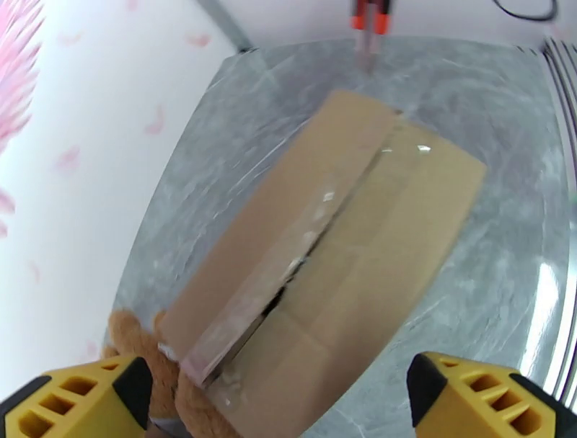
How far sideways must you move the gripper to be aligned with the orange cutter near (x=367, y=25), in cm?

6.7cm right

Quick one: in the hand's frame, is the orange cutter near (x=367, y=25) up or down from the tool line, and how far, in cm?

13.6cm up

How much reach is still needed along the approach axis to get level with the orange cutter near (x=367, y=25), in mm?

approximately 189mm

